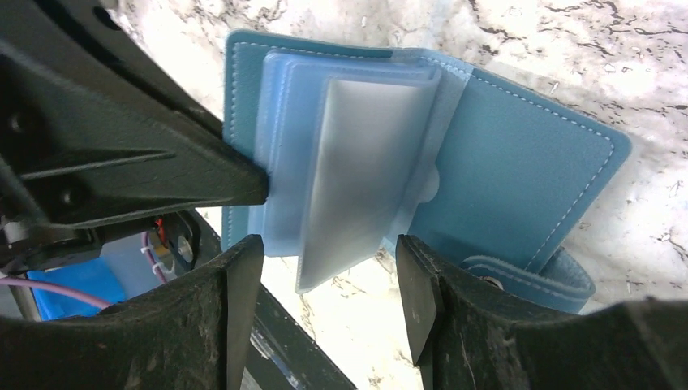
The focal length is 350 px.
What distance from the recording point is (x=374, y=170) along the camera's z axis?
0.145 meters

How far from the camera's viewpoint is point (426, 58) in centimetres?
14.3

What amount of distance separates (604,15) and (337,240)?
0.125 metres

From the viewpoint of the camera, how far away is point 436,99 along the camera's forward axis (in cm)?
14.2

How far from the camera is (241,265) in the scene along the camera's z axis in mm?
114

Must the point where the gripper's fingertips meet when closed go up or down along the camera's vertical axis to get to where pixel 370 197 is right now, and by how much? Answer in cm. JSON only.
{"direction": "up", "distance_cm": 1.8}

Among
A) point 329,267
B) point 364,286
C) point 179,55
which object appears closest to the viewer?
point 329,267

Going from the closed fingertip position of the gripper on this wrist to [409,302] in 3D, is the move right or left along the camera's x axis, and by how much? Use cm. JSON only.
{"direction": "right", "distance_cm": 2.9}

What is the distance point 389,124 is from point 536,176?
0.055 m

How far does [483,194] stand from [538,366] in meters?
0.097

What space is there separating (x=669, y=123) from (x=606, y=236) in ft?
0.135

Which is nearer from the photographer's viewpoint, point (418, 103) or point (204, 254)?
point (418, 103)

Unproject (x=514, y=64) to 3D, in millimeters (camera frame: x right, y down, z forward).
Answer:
(62, -49, 129)

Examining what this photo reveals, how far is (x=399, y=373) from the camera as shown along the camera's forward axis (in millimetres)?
215

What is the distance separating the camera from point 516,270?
5.04 inches

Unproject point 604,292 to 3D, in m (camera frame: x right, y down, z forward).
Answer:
(0.096, 0.035, 0.129)

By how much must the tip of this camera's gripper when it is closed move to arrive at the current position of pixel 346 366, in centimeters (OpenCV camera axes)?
(0.7, 10.2, 10.1)

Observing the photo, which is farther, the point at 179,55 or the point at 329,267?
the point at 179,55

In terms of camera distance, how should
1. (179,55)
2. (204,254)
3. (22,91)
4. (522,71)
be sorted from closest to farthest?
(22,91), (522,71), (179,55), (204,254)

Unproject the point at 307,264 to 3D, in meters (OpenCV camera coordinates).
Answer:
(-0.017, 0.030, 0.156)

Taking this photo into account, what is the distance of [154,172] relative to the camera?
0.127 m

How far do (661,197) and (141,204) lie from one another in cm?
18.1

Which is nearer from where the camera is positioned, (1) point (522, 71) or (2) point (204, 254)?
(1) point (522, 71)

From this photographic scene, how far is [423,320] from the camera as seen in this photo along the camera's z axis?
0.104 meters

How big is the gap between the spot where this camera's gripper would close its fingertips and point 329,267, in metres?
0.022

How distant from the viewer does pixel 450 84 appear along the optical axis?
137 millimetres

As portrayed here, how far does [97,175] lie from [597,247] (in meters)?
0.185
